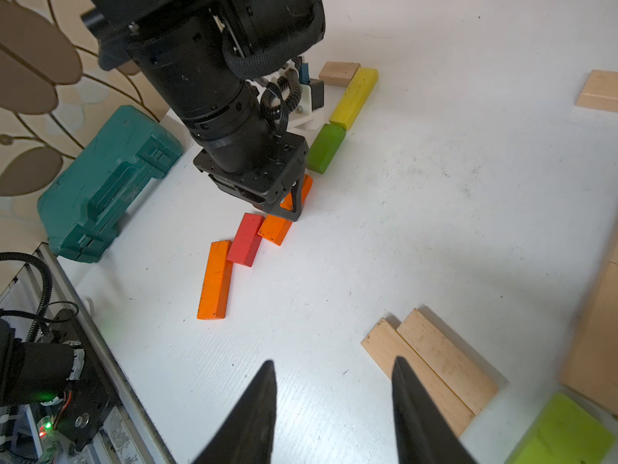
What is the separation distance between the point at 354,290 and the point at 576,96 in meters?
0.284

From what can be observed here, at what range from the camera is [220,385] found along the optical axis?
0.284m

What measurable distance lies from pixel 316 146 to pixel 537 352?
290 millimetres

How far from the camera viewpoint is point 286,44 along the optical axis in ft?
0.577

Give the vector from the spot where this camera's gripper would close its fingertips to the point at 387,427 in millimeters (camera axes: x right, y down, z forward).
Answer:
(57, 99, 113)

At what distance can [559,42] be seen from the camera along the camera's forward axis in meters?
0.265

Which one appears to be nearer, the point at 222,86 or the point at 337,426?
the point at 222,86

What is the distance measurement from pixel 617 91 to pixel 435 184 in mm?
167

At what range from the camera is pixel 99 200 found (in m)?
0.445

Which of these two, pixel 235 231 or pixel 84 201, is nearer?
pixel 235 231

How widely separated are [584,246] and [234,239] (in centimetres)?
34.3

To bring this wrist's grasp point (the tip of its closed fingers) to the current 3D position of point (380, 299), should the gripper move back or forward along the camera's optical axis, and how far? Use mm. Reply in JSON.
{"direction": "forward", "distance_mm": 151}

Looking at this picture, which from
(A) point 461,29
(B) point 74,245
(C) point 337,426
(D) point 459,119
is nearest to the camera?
(C) point 337,426

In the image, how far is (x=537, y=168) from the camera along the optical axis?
0.230 m

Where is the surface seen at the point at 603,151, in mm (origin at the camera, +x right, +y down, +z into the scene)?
(263, -67, 213)

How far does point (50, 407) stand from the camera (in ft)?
1.150

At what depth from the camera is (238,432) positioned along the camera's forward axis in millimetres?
65

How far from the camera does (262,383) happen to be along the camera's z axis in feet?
0.270

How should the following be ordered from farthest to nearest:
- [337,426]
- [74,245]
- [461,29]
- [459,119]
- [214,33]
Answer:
[74,245], [461,29], [459,119], [337,426], [214,33]

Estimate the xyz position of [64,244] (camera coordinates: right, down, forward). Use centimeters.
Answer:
(-36.6, 1.8, 41.8)

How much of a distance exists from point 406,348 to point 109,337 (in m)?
0.395

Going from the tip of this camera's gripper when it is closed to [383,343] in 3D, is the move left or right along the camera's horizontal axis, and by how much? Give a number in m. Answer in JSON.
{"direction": "right", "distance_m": 0.058}

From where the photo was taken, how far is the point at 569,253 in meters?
0.198

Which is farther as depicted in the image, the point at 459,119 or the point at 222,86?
the point at 459,119

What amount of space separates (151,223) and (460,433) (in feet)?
1.540

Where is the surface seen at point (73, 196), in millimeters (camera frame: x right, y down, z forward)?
(-390, -56, 458)

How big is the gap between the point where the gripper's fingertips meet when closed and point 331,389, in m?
0.164
